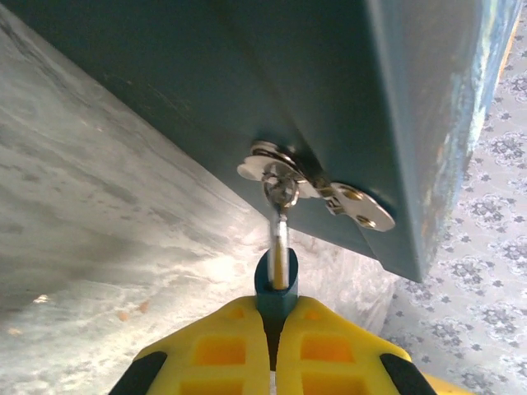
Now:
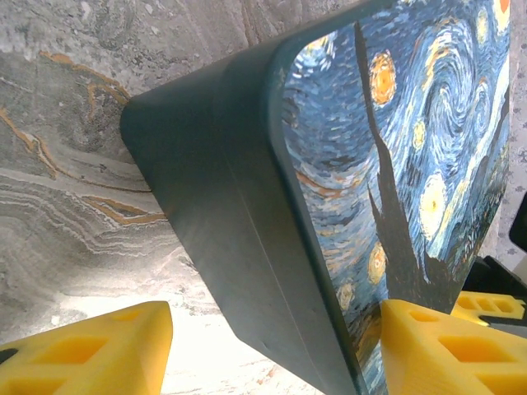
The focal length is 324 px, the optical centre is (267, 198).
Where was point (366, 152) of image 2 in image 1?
out of view
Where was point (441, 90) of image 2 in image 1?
out of view
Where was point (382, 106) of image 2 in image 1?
out of view
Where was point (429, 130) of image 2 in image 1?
out of view
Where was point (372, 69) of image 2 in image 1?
out of view
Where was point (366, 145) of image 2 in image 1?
out of view
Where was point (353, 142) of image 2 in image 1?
out of view
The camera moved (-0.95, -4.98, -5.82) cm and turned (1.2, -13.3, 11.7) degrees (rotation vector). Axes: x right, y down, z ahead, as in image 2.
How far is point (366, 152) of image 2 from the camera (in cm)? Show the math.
Same point in image 1: out of view, so can't triangulate
Depth by eye ≈ 7.5 cm
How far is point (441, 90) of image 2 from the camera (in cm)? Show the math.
Same point in image 1: out of view, so can't triangulate
Depth by eye ≈ 10.3 cm
